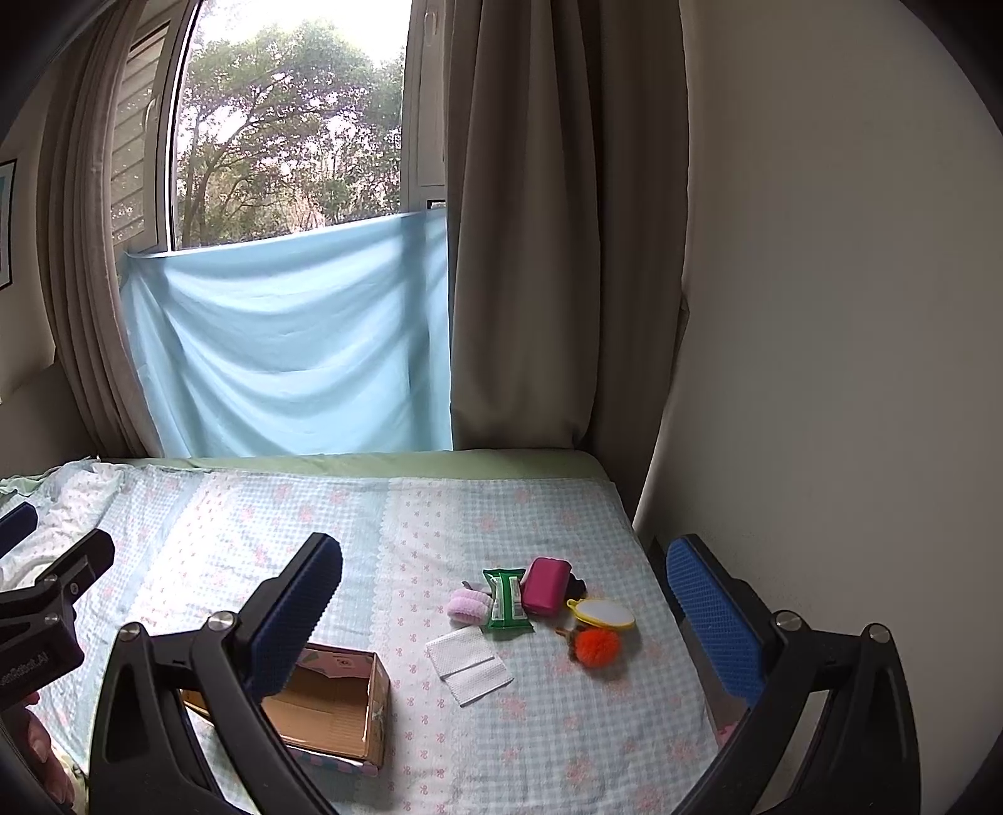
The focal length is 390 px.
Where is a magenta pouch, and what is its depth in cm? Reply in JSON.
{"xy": [545, 587], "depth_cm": 61.3}
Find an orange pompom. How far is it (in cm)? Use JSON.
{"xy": [597, 646], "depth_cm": 50.6}
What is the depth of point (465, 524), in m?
0.80
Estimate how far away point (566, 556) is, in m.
0.73
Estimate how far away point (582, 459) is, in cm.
101.6
